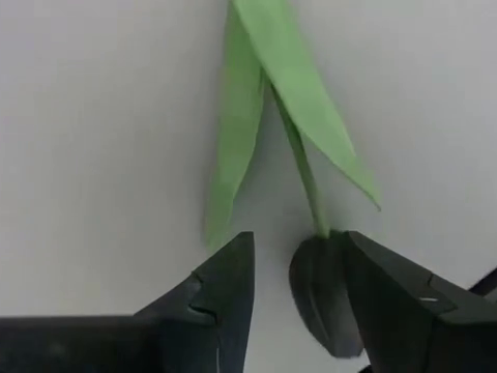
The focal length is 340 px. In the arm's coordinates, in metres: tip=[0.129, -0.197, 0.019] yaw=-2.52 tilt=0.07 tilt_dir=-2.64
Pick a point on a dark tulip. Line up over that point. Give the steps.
Dark tulip: pixel (323, 290)
Going straight down, the gripper lands at: (292, 218)
Error right in the picture ~ 0.009 m
Error up in the picture ~ -0.020 m
Picture right, in the arm's axes = (cos(yaw), sin(yaw)) = (cos(-2.52), sin(-2.52)) = (-0.813, -0.582)
Picture up, in the arm's axes = (-sin(yaw), cos(yaw)) = (0.582, -0.813)
Move = error right * picture right + error up * picture up = 0.009 * (-0.813, -0.582) + (-0.020) * (0.582, -0.813) = (-0.019, 0.011) m
Goal = tip + move = (0.129, -0.197) + (-0.019, 0.011) = (0.110, -0.186) m
Distance to move = sqrt((-0.019)**2 + 0.011**2) = 0.022 m
Lined up already (within 0.02 m)? 0.022 >= 0.02, so no
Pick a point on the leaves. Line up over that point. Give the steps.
Leaves: pixel (241, 114)
Going straight down, the gripper lands at: (292, 218)
Error right in the picture ~ -0.018 m
Error up in the picture ~ 0.040 m
Picture right, in the arm's axes = (cos(yaw), sin(yaw)) = (cos(-2.52), sin(-2.52)) = (-0.813, -0.582)
Picture up, in the arm's axes = (-sin(yaw), cos(yaw)) = (0.582, -0.813)
Move = error right * picture right + error up * picture up = -0.018 * (-0.813, -0.582) + 0.040 * (0.582, -0.813) = (0.038, -0.022) m
Goal = tip + move = (0.129, -0.197) + (0.038, -0.022) = (0.167, -0.219) m
Distance to move = sqrt(0.038**2 + (-0.022)**2) = 0.044 m
Lined up already (within 0.02 m)? 0.044 >= 0.02, so no
